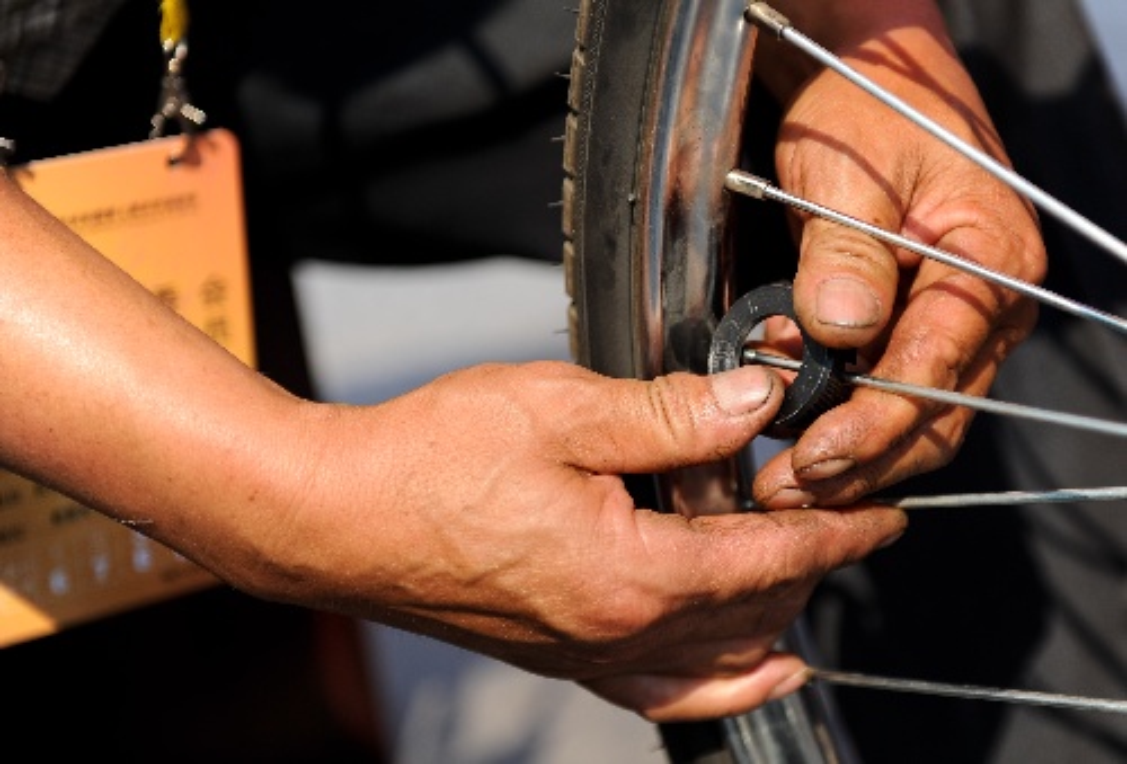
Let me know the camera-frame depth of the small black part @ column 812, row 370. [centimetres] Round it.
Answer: The camera sees the small black part @ column 812, row 370 at a depth of 66 centimetres.
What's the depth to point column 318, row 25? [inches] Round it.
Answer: The z-distance from the camera to point column 318, row 25 is 34 inches.
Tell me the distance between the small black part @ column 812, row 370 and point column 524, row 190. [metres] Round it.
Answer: A straight line from the small black part @ column 812, row 370 to point column 524, row 190 would be 0.28 metres long.
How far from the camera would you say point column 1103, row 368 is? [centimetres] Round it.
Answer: Point column 1103, row 368 has a depth from the camera of 93 centimetres.
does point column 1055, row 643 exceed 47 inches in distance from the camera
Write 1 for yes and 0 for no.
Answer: 0
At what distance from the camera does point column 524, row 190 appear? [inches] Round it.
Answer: Point column 524, row 190 sits 36 inches from the camera.
